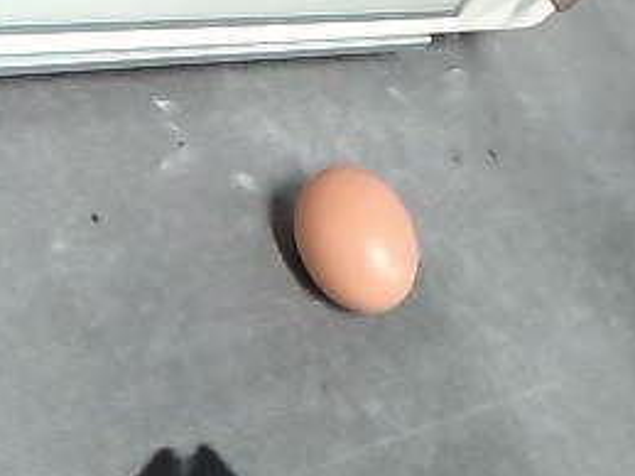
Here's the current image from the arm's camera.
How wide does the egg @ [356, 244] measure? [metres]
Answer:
approx. 0.048 metres
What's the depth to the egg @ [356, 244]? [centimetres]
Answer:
approx. 41.7 centimetres
